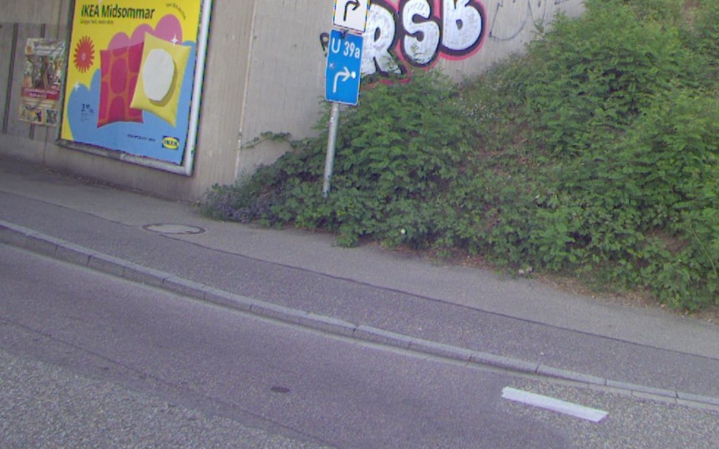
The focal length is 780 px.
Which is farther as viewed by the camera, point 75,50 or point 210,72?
point 75,50

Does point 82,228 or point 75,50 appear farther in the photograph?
point 75,50

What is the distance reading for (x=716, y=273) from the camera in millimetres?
7868

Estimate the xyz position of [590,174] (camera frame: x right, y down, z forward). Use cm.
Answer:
(280, -57, 912)

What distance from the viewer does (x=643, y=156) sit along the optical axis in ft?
29.8

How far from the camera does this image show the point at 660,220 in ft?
28.4

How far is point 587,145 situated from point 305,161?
3971mm

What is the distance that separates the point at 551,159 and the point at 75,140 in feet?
26.0

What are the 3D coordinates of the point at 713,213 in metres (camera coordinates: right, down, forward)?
(3.71, -0.10, 7.81)

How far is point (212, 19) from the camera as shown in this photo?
36.3 feet

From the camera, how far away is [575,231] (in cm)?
833

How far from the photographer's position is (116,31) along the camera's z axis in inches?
496

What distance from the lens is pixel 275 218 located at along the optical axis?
10175mm

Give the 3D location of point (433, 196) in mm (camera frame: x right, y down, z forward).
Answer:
(989, -353, 10101)

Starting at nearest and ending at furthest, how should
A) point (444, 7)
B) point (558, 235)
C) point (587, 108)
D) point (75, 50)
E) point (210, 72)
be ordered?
point (558, 235)
point (587, 108)
point (210, 72)
point (444, 7)
point (75, 50)

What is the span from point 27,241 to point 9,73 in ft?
26.4

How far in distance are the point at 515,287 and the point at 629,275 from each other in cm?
130

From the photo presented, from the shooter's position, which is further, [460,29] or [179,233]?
[460,29]

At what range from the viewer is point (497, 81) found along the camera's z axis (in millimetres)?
12615

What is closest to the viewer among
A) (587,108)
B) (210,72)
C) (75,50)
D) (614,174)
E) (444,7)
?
(614,174)

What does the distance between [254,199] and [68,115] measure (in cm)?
482

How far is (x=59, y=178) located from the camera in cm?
1300

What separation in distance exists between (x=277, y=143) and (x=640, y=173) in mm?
5000
